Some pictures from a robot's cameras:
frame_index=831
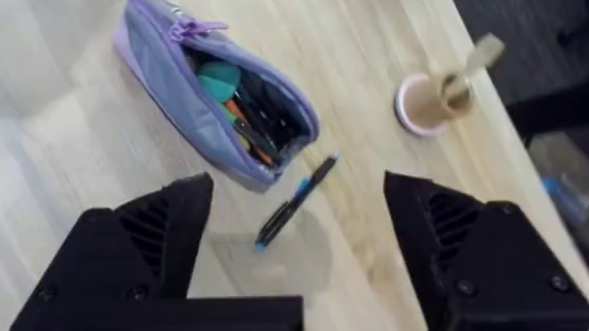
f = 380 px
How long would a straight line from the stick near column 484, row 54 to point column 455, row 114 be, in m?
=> 0.071m or so.
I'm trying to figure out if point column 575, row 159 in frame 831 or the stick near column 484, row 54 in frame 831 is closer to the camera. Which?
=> The stick near column 484, row 54 in frame 831, by the look of it.
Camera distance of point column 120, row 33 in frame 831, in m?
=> Close to 0.377m.
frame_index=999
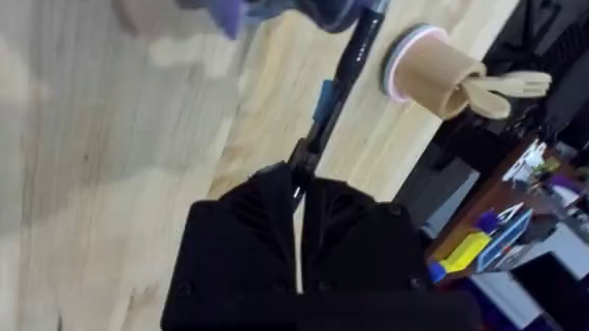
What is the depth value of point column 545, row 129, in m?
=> I'd estimate 1.106m.
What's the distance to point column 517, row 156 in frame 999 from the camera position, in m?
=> Depth: 1.100m.
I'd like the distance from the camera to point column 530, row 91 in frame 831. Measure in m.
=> 1.741m.
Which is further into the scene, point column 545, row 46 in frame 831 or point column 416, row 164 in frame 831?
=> Point column 545, row 46 in frame 831, I'd say.
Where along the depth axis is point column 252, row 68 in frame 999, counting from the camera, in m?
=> Approximately 0.283m.
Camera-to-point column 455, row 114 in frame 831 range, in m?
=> The depth is 0.420m.
